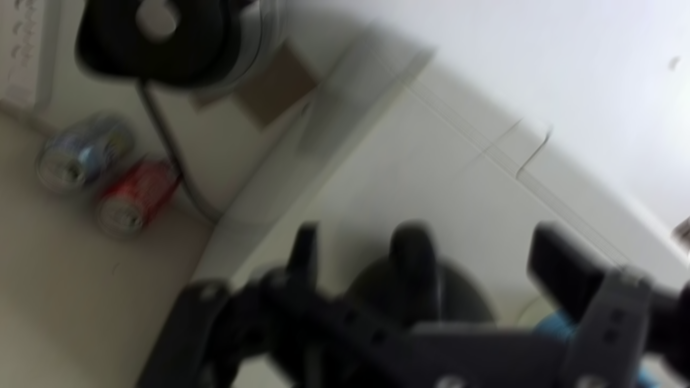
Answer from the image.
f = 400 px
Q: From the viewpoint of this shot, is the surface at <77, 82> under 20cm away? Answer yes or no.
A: No
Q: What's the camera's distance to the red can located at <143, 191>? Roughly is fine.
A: Approx. 49cm
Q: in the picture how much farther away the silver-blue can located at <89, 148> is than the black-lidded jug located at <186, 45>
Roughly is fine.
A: Approx. 16cm
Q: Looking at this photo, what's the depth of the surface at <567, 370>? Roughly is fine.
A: Approx. 7cm
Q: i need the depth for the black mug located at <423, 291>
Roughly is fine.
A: Approx. 21cm
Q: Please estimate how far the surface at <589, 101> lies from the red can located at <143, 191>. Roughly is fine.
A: Approx. 61cm
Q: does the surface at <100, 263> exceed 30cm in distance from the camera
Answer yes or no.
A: Yes
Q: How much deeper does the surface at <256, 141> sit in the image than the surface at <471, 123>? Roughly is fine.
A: Approx. 32cm
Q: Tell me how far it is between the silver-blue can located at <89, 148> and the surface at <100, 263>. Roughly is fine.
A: Approx. 13cm
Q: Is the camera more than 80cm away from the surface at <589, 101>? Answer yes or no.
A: No
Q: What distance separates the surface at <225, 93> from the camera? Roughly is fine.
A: Approx. 53cm
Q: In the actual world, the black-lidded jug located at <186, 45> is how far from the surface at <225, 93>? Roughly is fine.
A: Approx. 24cm
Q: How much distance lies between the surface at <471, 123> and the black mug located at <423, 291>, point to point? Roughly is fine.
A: Approx. 11cm
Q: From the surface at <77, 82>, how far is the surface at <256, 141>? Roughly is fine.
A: Approx. 24cm
